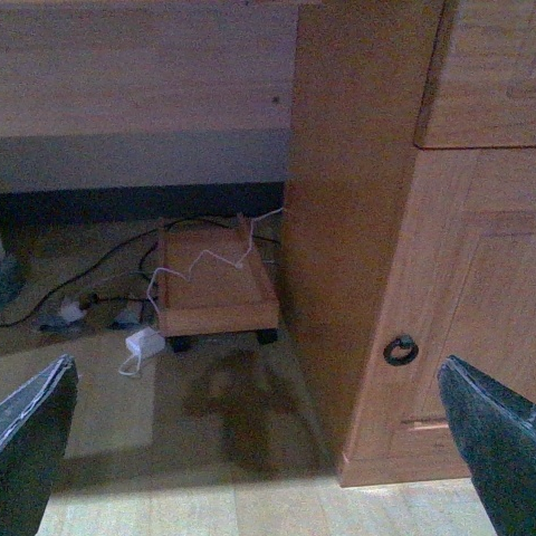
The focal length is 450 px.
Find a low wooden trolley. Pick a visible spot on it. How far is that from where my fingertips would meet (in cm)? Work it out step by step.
Where the fingertips would meet: pixel (253, 373), depth: about 10.0 cm
Low wooden trolley: pixel (212, 286), depth: about 103.6 cm
Forward = object depth - fingertip depth = 103.6 - 10.0 = 93.6 cm
Right of the fingertips: about -2.0 cm
Down from the fingertips: about 0.8 cm
Total distance = sqrt(forward^2 + right^2 + down^2) = sqrt(93.6^2 + (-2.0)^2 + 0.8^2) = 93.6 cm
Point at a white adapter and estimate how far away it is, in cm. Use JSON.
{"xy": [142, 341], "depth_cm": 91.7}
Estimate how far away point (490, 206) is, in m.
0.429
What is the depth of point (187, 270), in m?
1.103
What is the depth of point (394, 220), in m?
0.451
